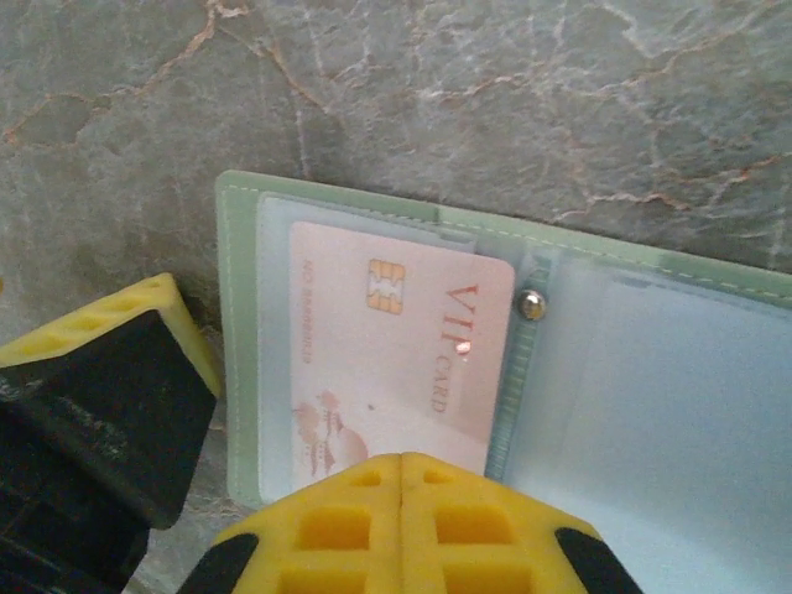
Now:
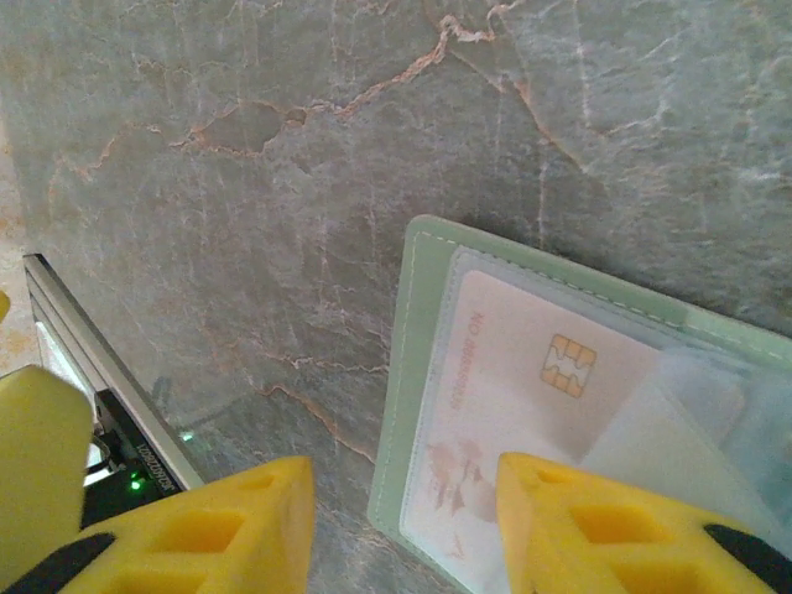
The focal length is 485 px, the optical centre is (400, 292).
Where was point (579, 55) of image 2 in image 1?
[307, 18]
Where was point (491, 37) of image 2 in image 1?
[246, 11]
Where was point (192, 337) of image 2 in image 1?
hidden
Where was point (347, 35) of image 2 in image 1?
[135, 22]
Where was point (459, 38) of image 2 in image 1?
[223, 15]
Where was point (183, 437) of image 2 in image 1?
hidden
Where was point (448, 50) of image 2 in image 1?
[216, 26]
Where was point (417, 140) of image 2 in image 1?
[204, 108]
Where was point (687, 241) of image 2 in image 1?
[400, 154]
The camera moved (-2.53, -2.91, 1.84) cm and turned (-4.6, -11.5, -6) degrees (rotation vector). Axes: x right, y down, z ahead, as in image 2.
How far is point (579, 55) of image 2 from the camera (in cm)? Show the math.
In image 1: (307, 18)
Lens distortion: small
With the camera's turn undone = (307, 18) rotated by (4.6, 11.5, 6) degrees = (435, -36)
Parallax in x = 435 − 579 = -144 px
Pixels from centre = 435 − 400 = 35 px
Depth = (focal length × move right − pixels from centre × move ahead) / parallax = (485 × (-2.53) − 35 × 1.84) / (-144) = (-1227.05 − 64.4) / (-144) = -1291.45 / (-144) = 9.0 cm
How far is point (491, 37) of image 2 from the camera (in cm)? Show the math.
In image 1: (246, 11)
Lens distortion: small
With the camera's turn undone = (246, 11) rotated by (4.6, 11.5, 6) degrees = (375, -42)
Parallax in x = 375 − 491 = -116 px
Pixels from centre = 375 − 400 = -25 px
Depth = (focal length × move right − pixels from centre × move ahead) / parallax = (485 × (-2.53) − (-25) × 1.84) / (-116) = (-1227.05 − (-46)) / (-116) = -1181.05 / (-116) = 10.2 cm
